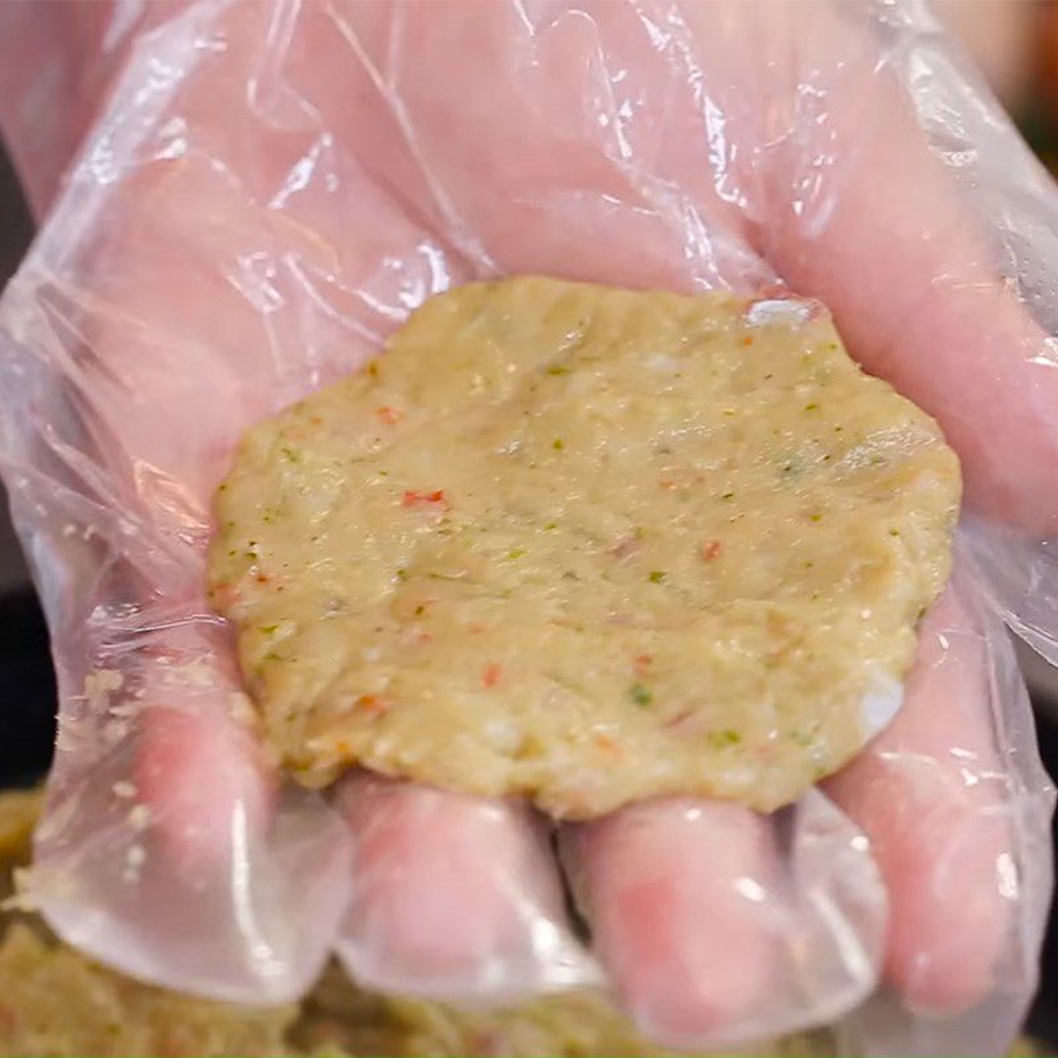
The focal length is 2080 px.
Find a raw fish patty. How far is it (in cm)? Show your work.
Position in the image: (585, 548)
Edge pixels: (214, 579), (955, 516)
Size in the image = √((955 − 214)² + (579 − 516)²) = 744 px
Physical size ≈ 7.6 cm
Distance from the camera = focal length × physical size / size in the image = 2080 × 7.6 / 744 = 21.2 cm
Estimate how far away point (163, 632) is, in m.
0.217
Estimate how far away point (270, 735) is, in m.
0.201
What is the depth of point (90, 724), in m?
0.212
